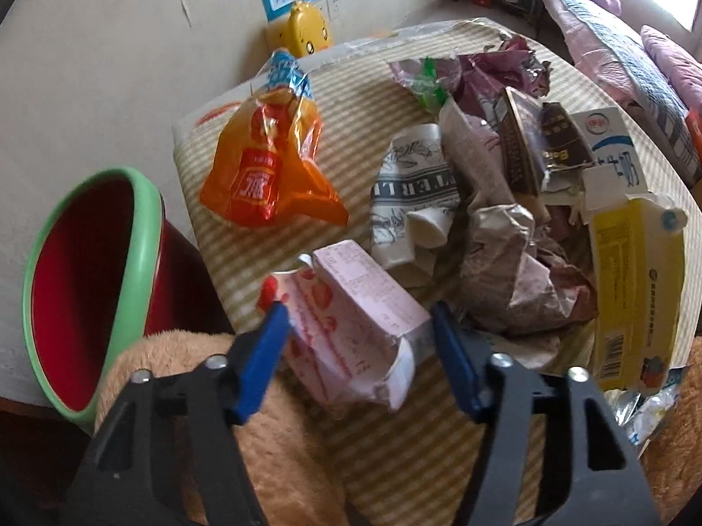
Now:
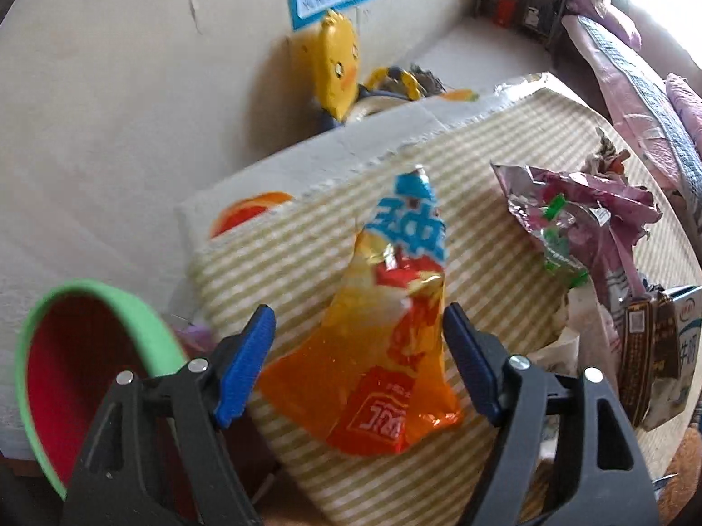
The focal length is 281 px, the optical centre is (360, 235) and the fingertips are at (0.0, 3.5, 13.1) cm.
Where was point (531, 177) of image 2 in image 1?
[421, 65]
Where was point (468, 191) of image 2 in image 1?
[369, 81]
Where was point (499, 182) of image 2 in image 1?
[392, 71]
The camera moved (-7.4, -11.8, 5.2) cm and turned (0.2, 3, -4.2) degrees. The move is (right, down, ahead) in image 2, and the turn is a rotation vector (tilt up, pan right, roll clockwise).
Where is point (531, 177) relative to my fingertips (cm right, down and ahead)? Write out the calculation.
In image 1: (421, 65)
Lens distortion: too large to triangulate
Estimated depth ≈ 17.4 cm
Right of the camera ≈ 12.4 cm
Down from the camera ≈ -4.2 cm
Offset = (right, down, depth) − fingertips = (12.4, -4.2, 17.4) − (0.0, 3.5, 13.1) = (12.4, -7.7, 4.3) cm
Would the fingertips close on that exact spot? no
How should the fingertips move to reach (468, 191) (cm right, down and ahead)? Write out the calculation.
In image 1: (369, 81)
Lens distortion: too large to triangulate
Estimated depth ≈ 19.8 cm
Right of the camera ≈ 8.1 cm
Down from the camera ≈ -3.4 cm
Offset = (right, down, depth) − fingertips = (8.1, -3.4, 19.8) − (0.0, 3.5, 13.1) = (8.1, -6.9, 6.7) cm
Would the fingertips close on that exact spot? no
